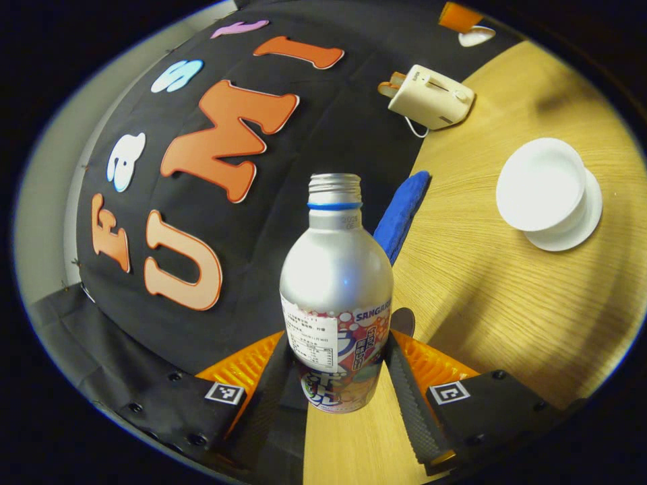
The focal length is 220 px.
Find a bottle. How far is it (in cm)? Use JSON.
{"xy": [337, 273], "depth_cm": 9.3}
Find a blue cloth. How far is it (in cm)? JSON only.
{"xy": [391, 230], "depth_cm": 46.9}
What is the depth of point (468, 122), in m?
0.308
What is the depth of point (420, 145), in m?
0.556
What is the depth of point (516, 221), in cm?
9.8
